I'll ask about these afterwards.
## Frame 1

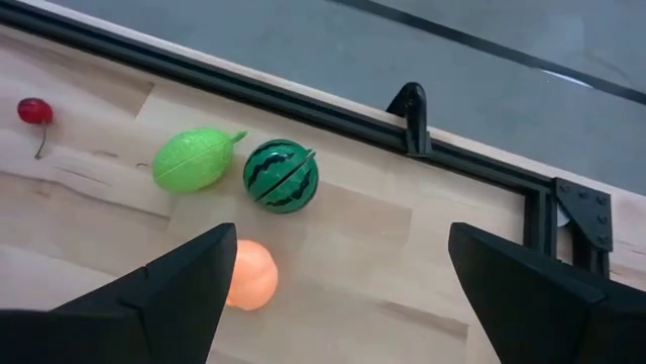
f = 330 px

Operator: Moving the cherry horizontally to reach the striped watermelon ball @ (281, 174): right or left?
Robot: right
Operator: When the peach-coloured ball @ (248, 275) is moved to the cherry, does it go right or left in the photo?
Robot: left
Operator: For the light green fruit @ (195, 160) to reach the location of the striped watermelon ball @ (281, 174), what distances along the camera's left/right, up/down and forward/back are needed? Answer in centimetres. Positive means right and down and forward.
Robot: 7.0, 1.1, -1.1
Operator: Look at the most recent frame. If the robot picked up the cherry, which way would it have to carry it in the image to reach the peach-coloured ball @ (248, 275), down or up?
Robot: down
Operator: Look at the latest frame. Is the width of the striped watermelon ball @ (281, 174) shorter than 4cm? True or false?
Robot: false
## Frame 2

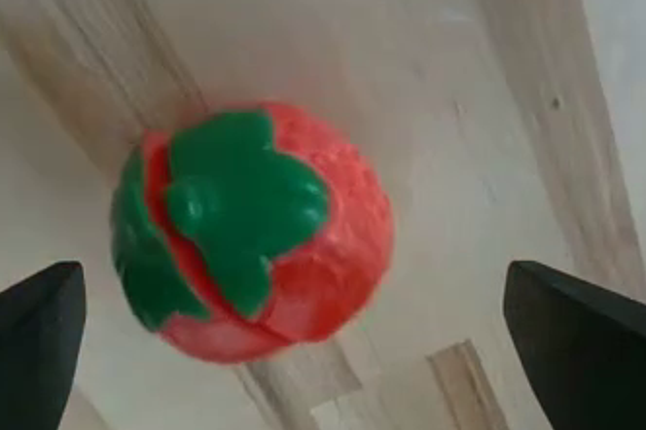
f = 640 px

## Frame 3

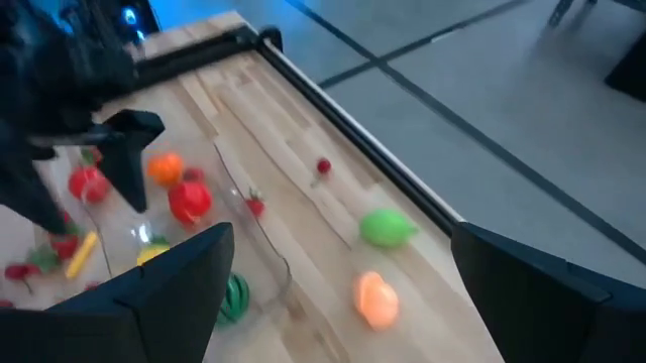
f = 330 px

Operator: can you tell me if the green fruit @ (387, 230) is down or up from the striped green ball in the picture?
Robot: up
